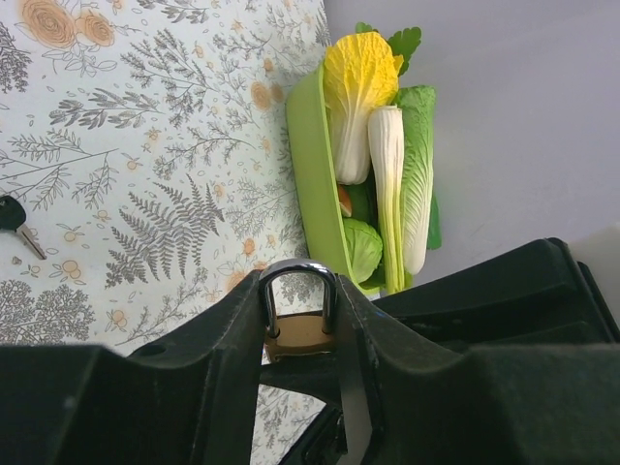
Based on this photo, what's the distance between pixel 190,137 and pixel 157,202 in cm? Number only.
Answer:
8.8
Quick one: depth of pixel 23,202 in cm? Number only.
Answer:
28.3
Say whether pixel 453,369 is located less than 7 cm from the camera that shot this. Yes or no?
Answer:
yes
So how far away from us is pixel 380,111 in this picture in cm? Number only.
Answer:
49.9
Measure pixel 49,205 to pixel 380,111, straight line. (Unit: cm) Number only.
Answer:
38.9
